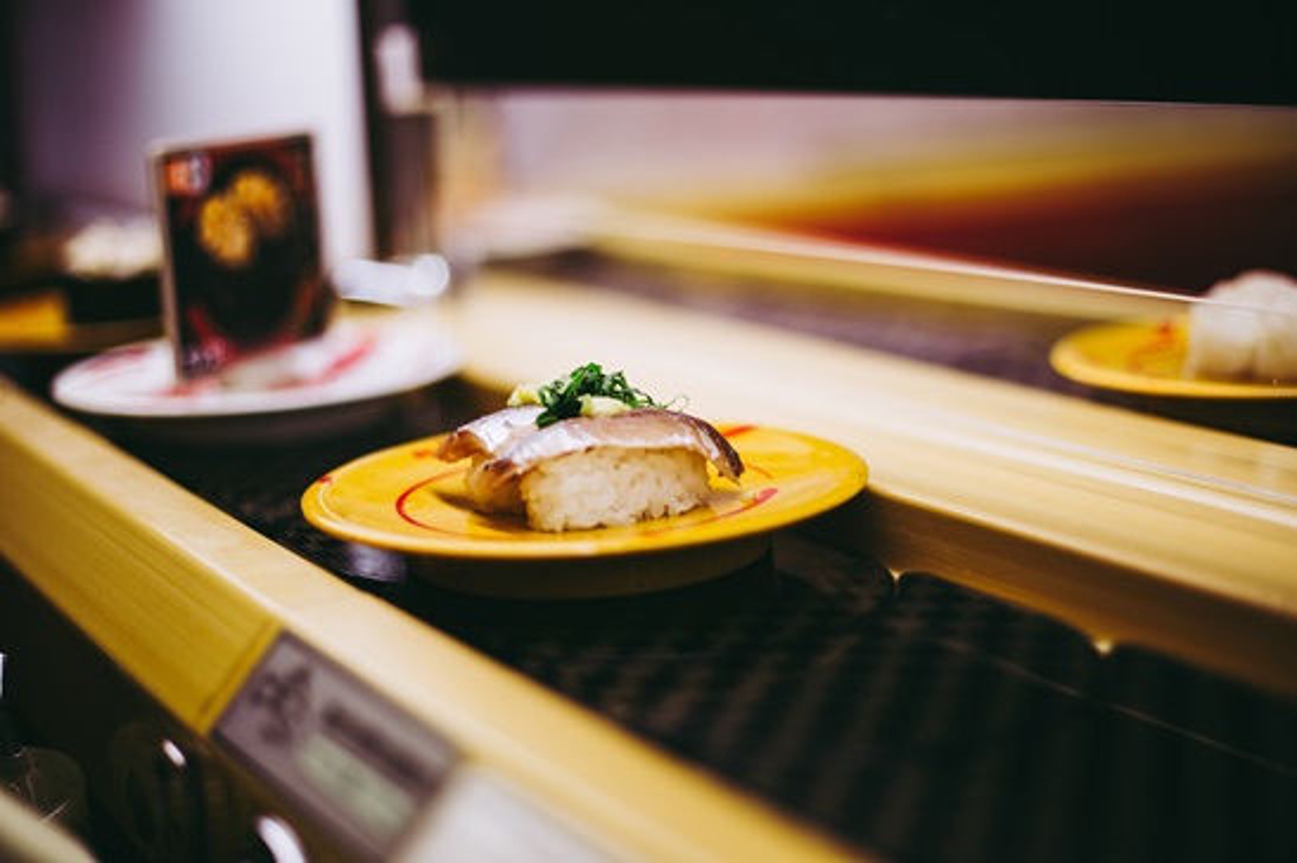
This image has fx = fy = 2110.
(1) What would a ruler say the yellow plate at <577, 558> is, lengthwise?
Solution: It's about 14.5 cm long.
(2) ok so the sushi at <589, 456> and the white plate at <266, 382>, which one is further away from the camera in this shot
Solution: The white plate.
(3) Next, the distance between the yellow plate at <577, 558> and the sushi at <589, 456>.
Solution: Roughly 2.9 cm.
